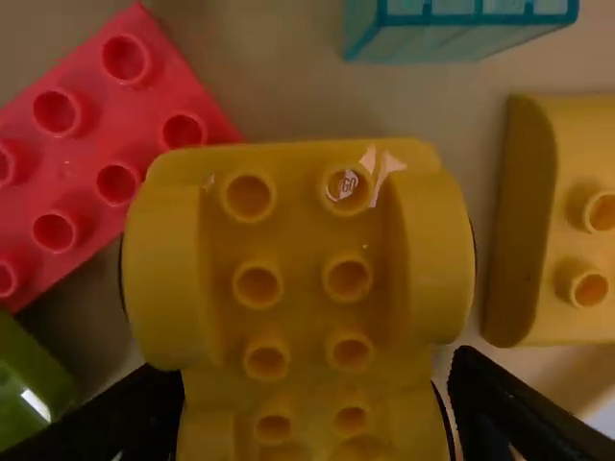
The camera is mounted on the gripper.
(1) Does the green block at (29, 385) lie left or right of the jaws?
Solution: Easy: left.
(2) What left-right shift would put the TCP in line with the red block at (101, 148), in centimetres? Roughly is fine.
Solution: 4 centimetres to the left, roughly.
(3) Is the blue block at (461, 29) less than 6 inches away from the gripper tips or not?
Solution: Yes.
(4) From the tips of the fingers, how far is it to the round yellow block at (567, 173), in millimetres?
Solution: Estimated at 72 millimetres.
